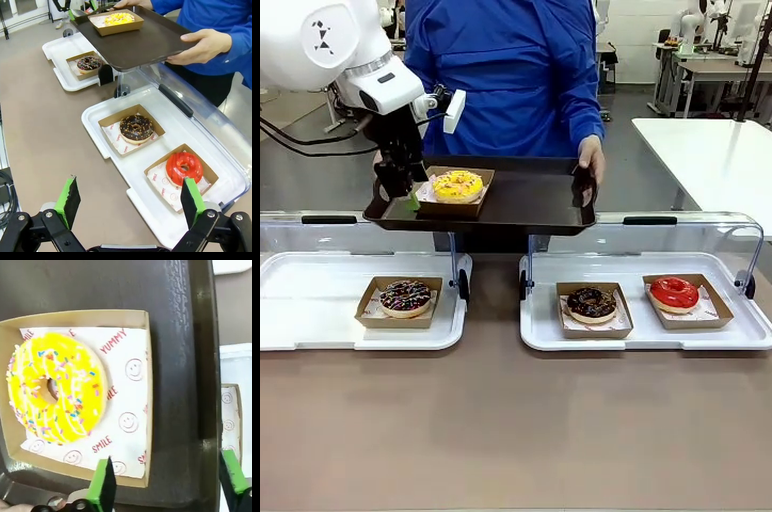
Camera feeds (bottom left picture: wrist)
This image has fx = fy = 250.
> Looking at this photo, is the surface at <246, 268> or the surface at <138, 262> farther from where the picture was taken?
the surface at <246, 268>
> What's the distance to the surface at <142, 286> from the camera position?
17.9 centimetres
> Tell me the distance from the camera to the surface at <82, 498>.
10.4 centimetres
> Measure the surface at <138, 262> to the surface at <118, 309>, straight line.
4.0 centimetres
> Give me the direct distance from the surface at <148, 291> to the surface at <142, 286>.
0.7 centimetres
